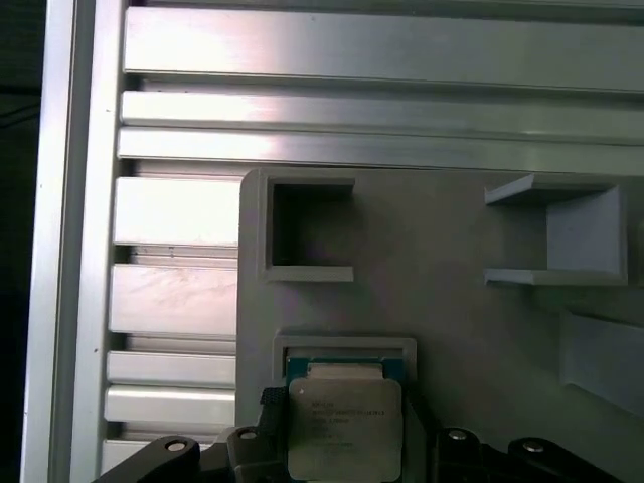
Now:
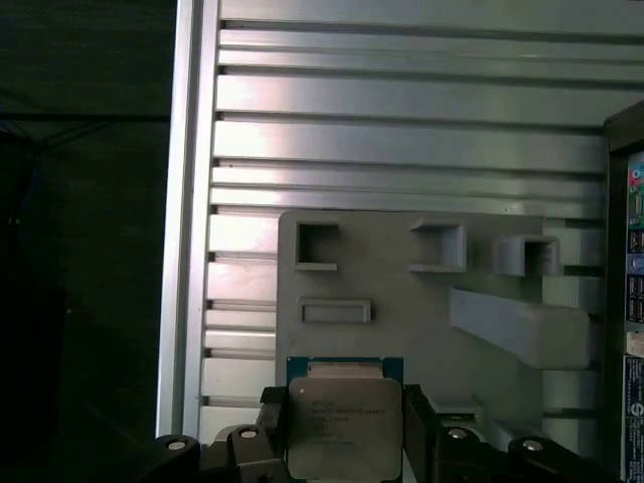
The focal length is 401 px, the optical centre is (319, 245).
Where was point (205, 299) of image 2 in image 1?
[108, 331]
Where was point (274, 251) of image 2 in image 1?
[233, 242]
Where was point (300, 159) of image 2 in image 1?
[281, 77]
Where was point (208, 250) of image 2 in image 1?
[114, 241]
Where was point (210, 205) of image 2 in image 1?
[119, 160]
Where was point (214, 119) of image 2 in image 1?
[126, 5]
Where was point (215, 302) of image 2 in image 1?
[127, 336]
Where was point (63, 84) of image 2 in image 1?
[28, 58]
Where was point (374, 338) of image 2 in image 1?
hidden
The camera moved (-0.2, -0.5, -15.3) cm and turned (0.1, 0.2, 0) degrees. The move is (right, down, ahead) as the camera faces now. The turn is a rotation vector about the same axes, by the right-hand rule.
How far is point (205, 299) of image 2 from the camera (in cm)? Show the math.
Same point in image 1: (108, 331)
Lens distortion: small
Without the rotation = (108, 331) rotated by (-0.1, -0.2, 0) degrees = (106, 332)
Parallax in x = 106 - 205 = -99 px
Pixels from centre = 106 - 319 = -213 px
Depth = (focal length * move right - pixels from centre * move ahead) / parallax = (401 * (-0.2) - (-213) * (-15.3)) / (-99) = (-80.2 - 3258.9) / (-99) = -3339.1 / (-99) = 33.7 cm
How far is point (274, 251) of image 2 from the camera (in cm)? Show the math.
Same point in image 1: (233, 242)
Lens distortion: small
Without the rotation = (233, 242) rotated by (-0.1, -0.2, 0) degrees = (232, 243)
Parallax in x = 232 - 274 = -42 px
Pixels from centre = 232 - 319 = -87 px
Depth = (focal length * move right - pixels from centre * move ahead) / parallax = (401 * (-0.2) - (-87) * (-15.3)) / (-42) = (-80.2 - 1331.1) / (-42) = -1411.3 / (-42) = 33.6 cm
